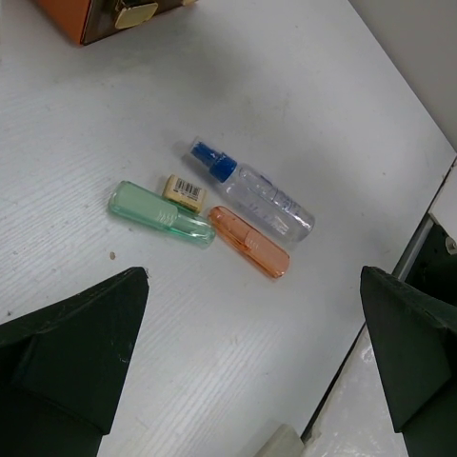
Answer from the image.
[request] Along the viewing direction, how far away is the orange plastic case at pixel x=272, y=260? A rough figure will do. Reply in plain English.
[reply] It's about 13 inches away.
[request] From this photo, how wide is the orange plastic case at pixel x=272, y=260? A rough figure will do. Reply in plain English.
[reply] roughly 1 inch
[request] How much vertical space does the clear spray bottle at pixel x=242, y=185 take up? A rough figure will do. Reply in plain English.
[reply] I'd say 1 inch.
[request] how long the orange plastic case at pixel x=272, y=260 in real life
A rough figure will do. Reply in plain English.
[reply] Around 3 inches, longest side.
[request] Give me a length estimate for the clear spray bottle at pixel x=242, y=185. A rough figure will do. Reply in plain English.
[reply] My estimate is 5 inches.
